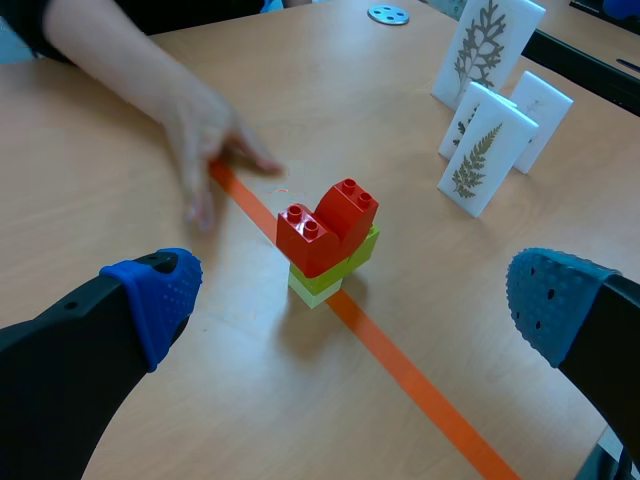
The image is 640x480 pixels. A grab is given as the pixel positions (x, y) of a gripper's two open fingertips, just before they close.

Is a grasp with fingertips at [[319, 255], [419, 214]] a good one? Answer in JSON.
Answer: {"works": false, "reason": "finger_hits_object"}

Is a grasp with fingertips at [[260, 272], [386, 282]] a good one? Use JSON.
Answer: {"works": false, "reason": "slips"}

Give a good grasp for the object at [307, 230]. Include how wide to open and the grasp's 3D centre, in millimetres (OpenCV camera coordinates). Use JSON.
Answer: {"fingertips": [[275, 256], [377, 215]], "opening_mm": 82, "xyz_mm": [4, -9, 266]}

